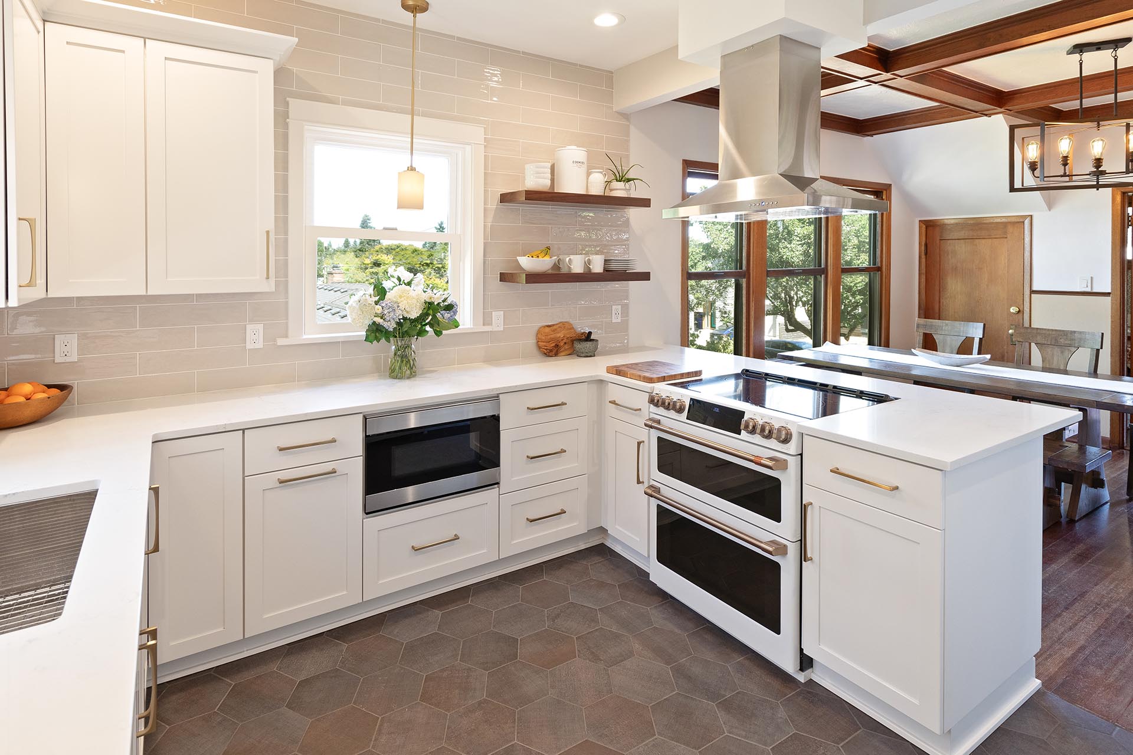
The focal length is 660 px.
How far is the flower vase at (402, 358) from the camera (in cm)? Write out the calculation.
Edge pixels: (402, 337), (402, 379)
Actual span ≈ 19.6 cm
Span in the image = 379 - 337 = 42 px
Distance from the camera = focal length · actual span / span in the image = 660 · 19.6 / 42 = 308.0 cm
